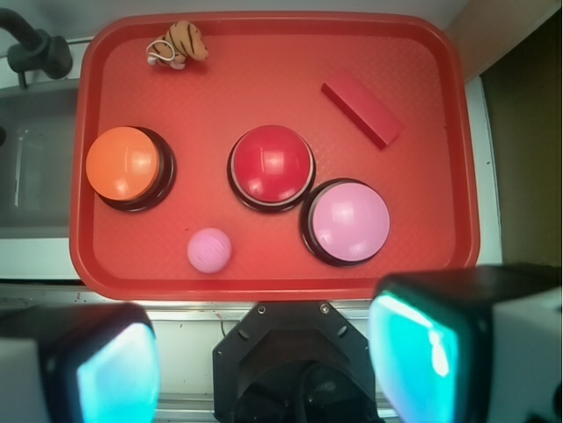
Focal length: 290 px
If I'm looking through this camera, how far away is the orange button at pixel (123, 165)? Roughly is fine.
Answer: 261 millimeters
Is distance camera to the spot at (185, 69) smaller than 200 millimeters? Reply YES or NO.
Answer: NO
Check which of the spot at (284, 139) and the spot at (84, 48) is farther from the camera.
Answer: the spot at (84, 48)
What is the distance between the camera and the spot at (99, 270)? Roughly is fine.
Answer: 282 millimeters
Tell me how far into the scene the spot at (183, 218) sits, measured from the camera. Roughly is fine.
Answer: 292 millimeters
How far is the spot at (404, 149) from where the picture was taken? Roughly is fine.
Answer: 298 millimeters
